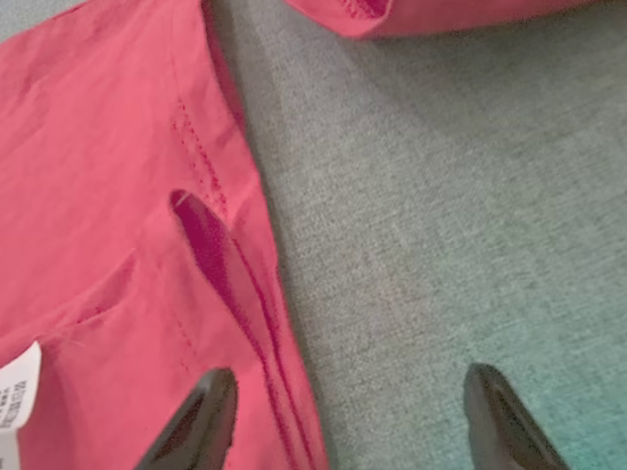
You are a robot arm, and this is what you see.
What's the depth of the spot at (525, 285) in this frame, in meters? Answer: 0.116 meters or so.
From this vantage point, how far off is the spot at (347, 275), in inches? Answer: Roughly 5.2 inches from the viewpoint.
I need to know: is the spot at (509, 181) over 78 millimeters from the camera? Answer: Yes.
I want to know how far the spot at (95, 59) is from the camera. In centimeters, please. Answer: Roughly 21.9 centimeters.
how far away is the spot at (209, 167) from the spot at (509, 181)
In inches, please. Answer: roughly 3.0 inches
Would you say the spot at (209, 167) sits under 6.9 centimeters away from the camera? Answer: No.
